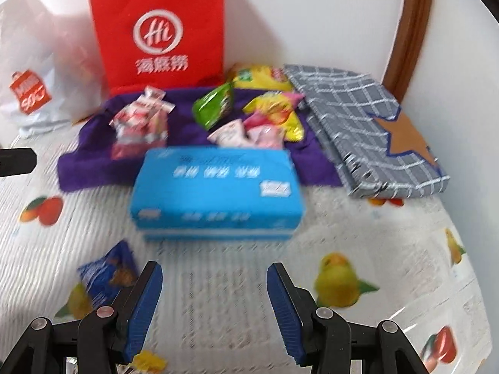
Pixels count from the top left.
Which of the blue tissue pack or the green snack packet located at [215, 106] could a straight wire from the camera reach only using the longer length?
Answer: the green snack packet
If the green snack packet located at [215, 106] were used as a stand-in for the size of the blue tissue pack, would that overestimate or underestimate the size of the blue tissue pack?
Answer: underestimate
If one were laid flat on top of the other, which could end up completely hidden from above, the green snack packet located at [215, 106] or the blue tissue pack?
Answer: the green snack packet
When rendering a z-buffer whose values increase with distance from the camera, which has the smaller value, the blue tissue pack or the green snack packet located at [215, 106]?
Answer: the blue tissue pack
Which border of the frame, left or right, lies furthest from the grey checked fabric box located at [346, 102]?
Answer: left
